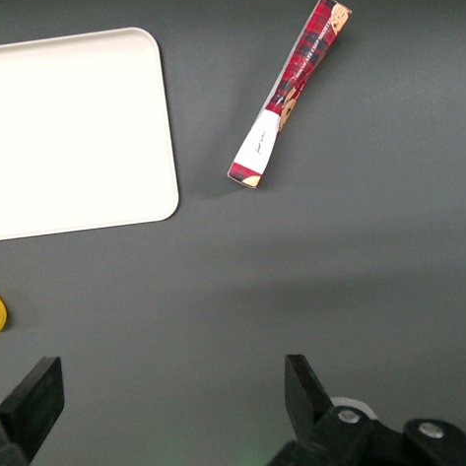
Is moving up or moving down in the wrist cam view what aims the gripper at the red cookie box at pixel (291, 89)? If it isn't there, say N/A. up
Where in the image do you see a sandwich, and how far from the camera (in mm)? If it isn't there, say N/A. N/A
